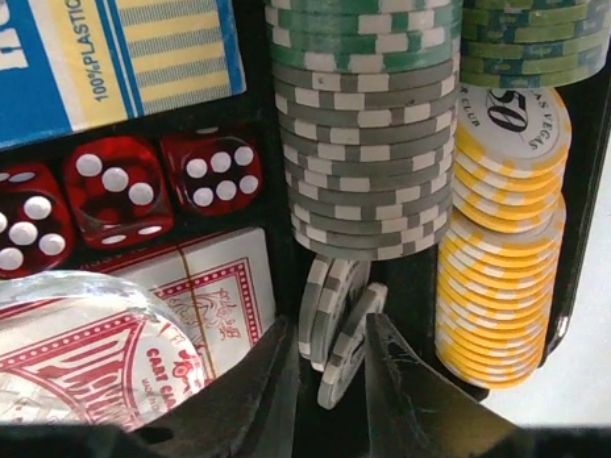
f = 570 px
the spot at pixel (458, 273)–the spot at pixel (158, 367) distance (metres) = 0.084
the spot at pixel (158, 367) range from camera (metres) = 0.131
the spot at pixel (420, 94) depth from viewpoint (metres) = 0.107
